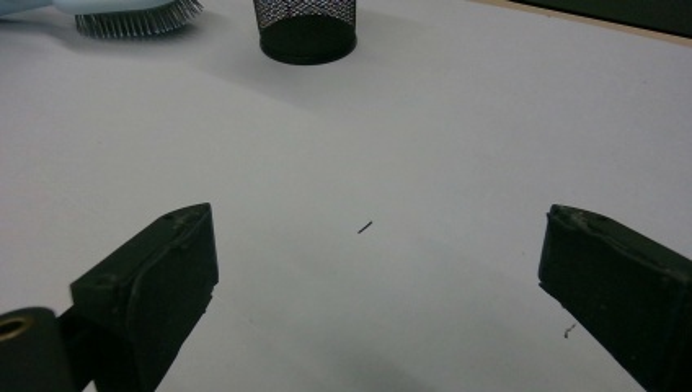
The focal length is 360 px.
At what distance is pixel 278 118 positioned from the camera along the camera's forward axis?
0.23 metres

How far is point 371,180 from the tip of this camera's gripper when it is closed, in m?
0.09

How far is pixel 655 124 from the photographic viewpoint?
232 mm

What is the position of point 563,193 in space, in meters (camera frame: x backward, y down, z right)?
(-0.191, -0.001, 0.118)

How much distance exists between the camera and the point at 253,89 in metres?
0.26

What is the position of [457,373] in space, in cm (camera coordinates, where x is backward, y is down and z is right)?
(-13.1, 6.6, 4.2)

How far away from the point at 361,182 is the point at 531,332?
10.6cm

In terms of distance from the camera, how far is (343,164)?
0.672ft

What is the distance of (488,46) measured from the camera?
0.30m

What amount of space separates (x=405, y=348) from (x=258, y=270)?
7.1cm

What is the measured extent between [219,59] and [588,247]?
28.7 cm

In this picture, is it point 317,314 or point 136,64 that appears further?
point 136,64

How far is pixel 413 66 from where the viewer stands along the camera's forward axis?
0.921ft

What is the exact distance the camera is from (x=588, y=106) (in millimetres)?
245

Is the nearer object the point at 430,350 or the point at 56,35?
the point at 430,350

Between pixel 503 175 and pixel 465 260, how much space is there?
0.06 metres

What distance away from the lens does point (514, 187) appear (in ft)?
0.64

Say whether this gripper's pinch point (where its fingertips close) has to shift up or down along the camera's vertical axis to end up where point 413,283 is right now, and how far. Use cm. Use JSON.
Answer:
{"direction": "down", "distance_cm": 3.2}

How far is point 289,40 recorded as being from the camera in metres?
0.27

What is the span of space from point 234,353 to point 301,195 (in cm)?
8.3

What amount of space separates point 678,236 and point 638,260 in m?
0.15

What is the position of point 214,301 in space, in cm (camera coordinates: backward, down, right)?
(-14.9, 4.5, -5.5)

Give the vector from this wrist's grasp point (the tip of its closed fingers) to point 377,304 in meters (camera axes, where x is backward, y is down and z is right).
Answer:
(-0.036, 0.039, 0.005)

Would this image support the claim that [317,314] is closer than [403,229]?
Yes

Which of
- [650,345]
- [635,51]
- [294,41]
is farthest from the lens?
[635,51]

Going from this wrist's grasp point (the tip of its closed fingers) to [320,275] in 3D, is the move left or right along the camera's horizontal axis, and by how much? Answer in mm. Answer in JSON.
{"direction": "left", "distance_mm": 20}

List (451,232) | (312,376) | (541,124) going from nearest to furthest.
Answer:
(312,376)
(451,232)
(541,124)
